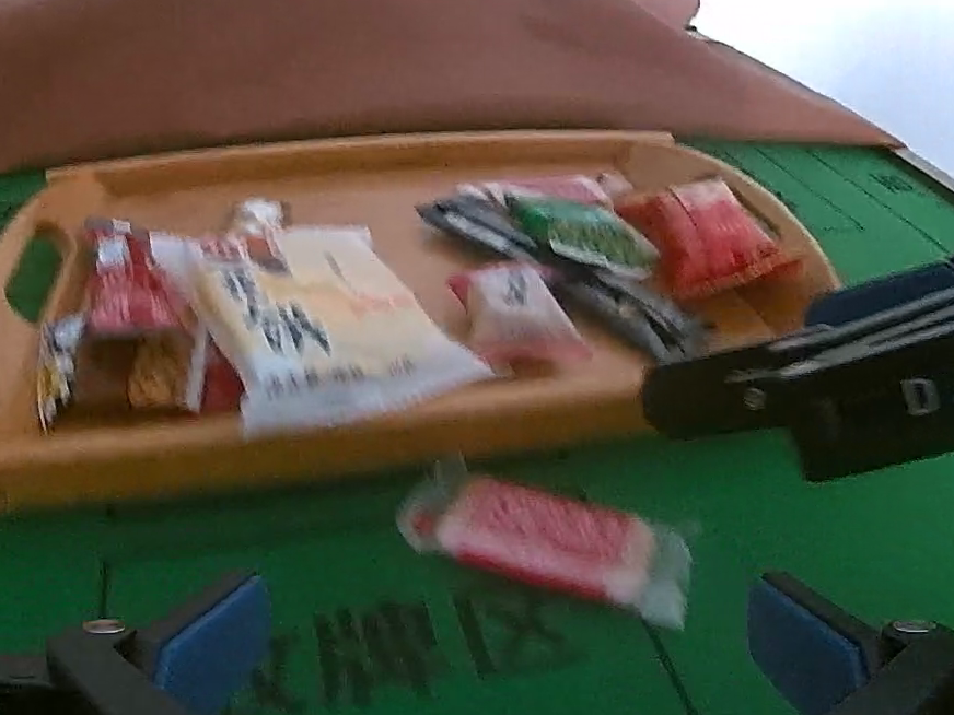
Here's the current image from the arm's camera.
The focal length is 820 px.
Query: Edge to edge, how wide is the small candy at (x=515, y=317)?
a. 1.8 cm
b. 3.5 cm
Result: b. 3.5 cm
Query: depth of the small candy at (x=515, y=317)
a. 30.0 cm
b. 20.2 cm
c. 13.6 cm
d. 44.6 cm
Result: a. 30.0 cm
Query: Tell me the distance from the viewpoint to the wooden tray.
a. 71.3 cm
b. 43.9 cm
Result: b. 43.9 cm
